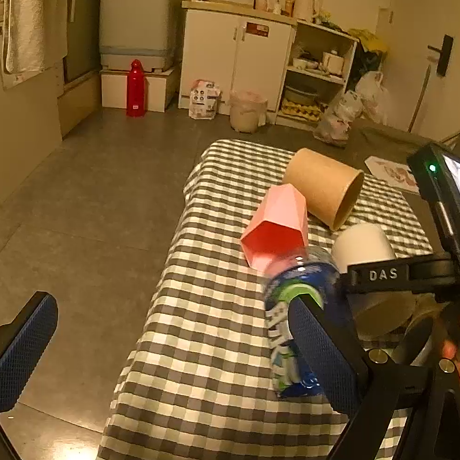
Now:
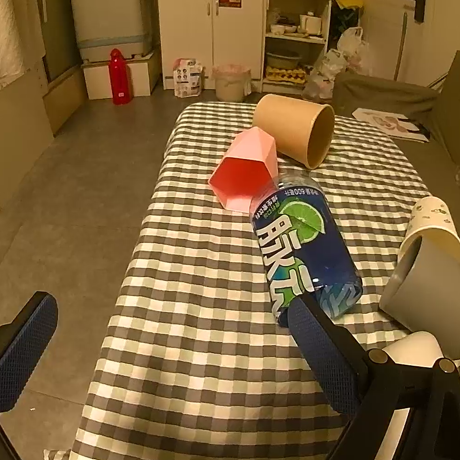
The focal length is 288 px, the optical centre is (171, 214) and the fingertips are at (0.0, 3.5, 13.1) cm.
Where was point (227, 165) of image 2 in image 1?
[263, 228]
